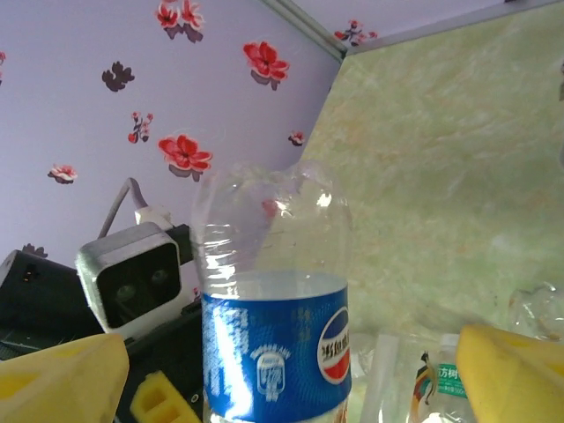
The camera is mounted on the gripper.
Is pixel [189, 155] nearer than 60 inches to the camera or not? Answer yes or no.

Yes.

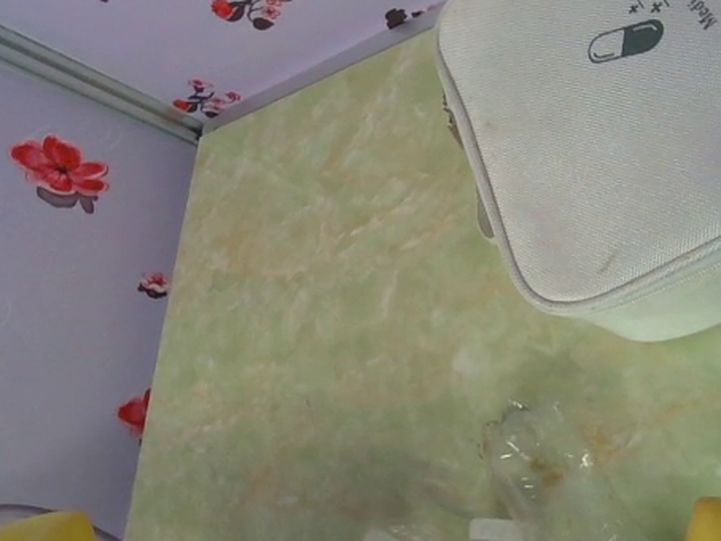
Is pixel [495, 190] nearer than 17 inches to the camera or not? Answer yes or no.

Yes.

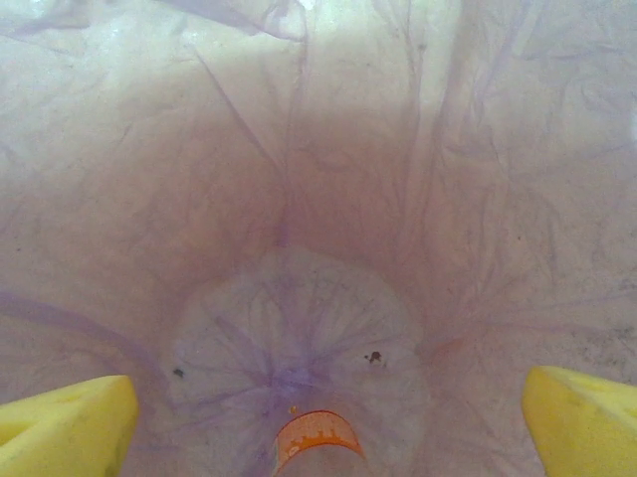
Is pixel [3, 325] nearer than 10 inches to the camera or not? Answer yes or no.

Yes.

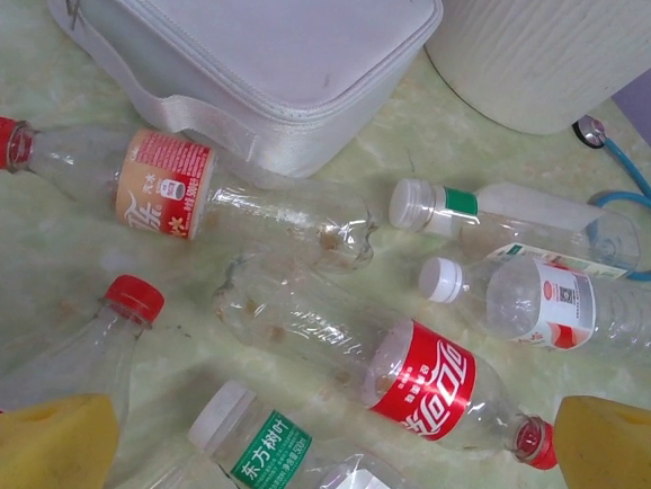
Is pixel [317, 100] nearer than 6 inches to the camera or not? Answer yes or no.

No.

